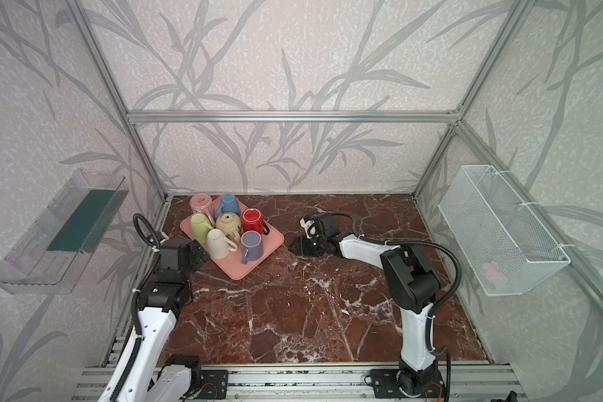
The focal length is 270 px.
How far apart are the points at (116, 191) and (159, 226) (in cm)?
43.6
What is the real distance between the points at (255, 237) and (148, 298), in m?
0.496
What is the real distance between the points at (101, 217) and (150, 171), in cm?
51.0
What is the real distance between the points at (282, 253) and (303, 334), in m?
0.311
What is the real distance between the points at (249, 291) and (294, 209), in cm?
42.3
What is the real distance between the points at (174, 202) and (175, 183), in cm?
8.9
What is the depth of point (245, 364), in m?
0.799
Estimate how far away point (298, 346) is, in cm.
82.2
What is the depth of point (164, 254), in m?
0.571
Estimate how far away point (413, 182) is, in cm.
124.1
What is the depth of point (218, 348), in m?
0.821
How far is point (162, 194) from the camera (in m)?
1.244
